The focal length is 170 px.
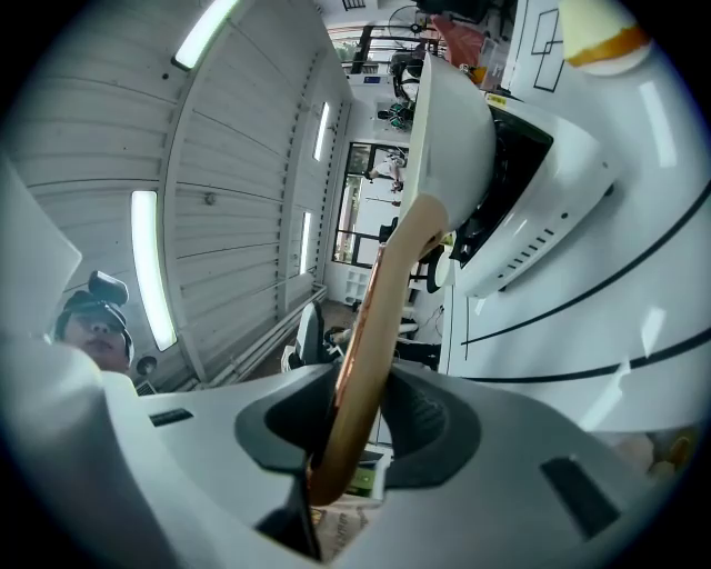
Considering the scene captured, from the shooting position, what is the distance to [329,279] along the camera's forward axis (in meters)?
4.291

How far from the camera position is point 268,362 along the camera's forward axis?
7.769 ft

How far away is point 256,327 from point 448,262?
10.189ft

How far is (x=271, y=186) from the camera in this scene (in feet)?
7.294

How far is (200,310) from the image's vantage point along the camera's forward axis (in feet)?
5.048

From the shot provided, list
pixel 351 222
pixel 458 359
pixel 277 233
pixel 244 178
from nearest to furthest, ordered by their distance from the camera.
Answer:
pixel 458 359 < pixel 244 178 < pixel 277 233 < pixel 351 222

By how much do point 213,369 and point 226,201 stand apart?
7.258 ft

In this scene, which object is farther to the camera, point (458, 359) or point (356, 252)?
point (356, 252)

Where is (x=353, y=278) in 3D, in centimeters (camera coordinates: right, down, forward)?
(-4.8, -13.8, 418.5)

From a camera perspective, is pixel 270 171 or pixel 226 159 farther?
pixel 270 171

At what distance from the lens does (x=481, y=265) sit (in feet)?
0.668

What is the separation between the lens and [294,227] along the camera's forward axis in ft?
10.157

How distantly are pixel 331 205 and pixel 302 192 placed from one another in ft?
3.081

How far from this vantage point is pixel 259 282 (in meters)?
2.569

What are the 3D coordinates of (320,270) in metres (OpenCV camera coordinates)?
(-0.910, -0.343, 4.260)

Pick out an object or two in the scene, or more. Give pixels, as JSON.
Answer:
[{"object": "handle", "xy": [384, 300]}]

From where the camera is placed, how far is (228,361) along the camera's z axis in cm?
203.5

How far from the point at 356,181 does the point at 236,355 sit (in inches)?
165.67
